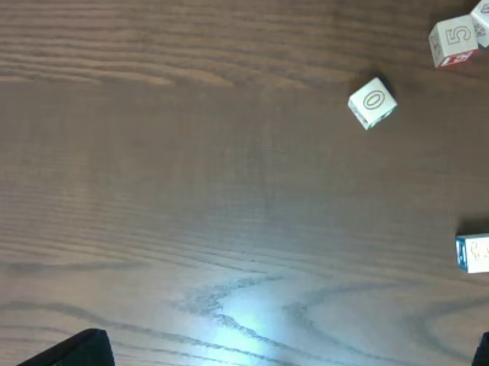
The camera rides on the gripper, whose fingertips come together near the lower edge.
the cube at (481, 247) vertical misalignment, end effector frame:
down 10.1 cm
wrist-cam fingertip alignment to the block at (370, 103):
right 7.1 cm, up 0.7 cm
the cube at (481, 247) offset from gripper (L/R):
right 16.4 cm
